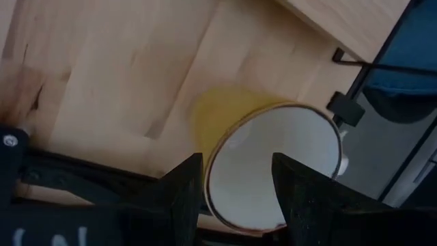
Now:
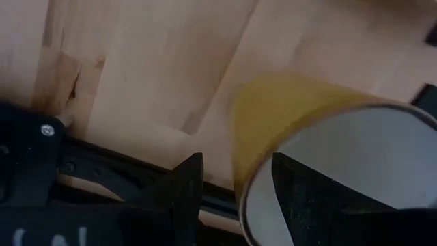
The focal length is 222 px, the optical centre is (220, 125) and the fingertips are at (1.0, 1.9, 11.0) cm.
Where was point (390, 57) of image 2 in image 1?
[310, 70]
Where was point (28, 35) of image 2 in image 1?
out of view
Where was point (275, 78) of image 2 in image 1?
[226, 88]
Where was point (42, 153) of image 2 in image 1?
[4, 163]
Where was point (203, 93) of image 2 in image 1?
[164, 103]
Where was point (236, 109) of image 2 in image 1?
[195, 115]
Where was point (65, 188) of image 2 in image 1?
[22, 199]
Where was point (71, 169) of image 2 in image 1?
[36, 178]
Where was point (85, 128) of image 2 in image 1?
[48, 138]
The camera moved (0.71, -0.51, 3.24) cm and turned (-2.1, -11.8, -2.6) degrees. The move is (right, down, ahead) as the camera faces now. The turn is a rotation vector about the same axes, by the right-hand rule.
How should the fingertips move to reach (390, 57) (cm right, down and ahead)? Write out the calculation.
In image 1: (310, 70)
Lens distortion: small
With the camera's turn undone = (310, 70) rotated by (2.1, 11.8, 2.6) degrees = (373, 60)
Parallax in x = 373 - 390 = -17 px
Pixels from centre = 373 - 220 = 153 px
Depth = (focal length × move right - pixels from centre × move ahead) / parallax = (222 × 0.71 - 153 × 3.24) / (-17) = (157.62 - 495.72) / (-17) = -338.1 / (-17) = 19.9 cm
Right of the camera ≈ 15.5 cm
Down from the camera ≈ -6.2 cm
From the fingertips = (right, down, depth) - fingertips = (15.5, -6.2, 19.9) - (1.0, 1.9, 11.0) = (14.5, -8.1, 8.9) cm
Between the fingers? no
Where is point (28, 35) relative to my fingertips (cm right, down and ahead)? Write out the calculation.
In image 1: out of view, so can't triangulate
Estimated depth ≈ 16.2 cm
Right of the camera ≈ -14.2 cm
Down from the camera ≈ -6.7 cm
From the fingertips = (right, down, depth) - fingertips = (-14.2, -6.7, 16.2) - (1.0, 1.9, 11.0) = (-15.2, -8.6, 5.2) cm
Between the fingers? no
